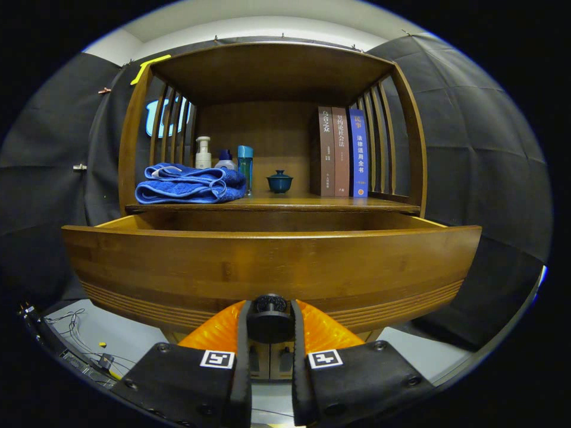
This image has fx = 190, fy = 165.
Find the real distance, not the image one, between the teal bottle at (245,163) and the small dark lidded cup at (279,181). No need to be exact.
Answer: 10 centimetres
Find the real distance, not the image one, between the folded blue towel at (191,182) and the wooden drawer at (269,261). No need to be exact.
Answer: 23 centimetres
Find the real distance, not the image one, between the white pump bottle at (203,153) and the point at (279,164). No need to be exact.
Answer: 24 centimetres
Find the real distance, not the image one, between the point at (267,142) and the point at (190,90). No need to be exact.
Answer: 32 centimetres
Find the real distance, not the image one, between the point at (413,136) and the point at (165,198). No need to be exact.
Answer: 46 centimetres
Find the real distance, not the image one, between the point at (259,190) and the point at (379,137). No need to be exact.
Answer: 38 centimetres
